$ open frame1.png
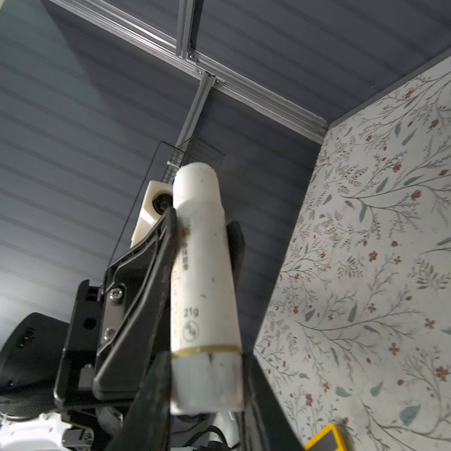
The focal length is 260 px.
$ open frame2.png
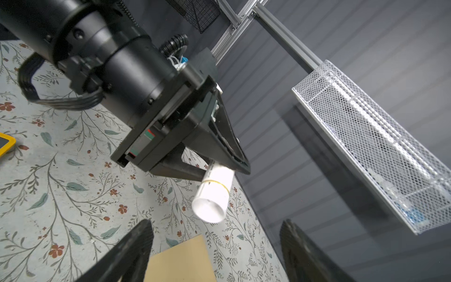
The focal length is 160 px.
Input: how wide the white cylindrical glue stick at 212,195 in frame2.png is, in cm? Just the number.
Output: 2.4
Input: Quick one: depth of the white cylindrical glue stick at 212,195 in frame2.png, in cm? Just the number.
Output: 10.9
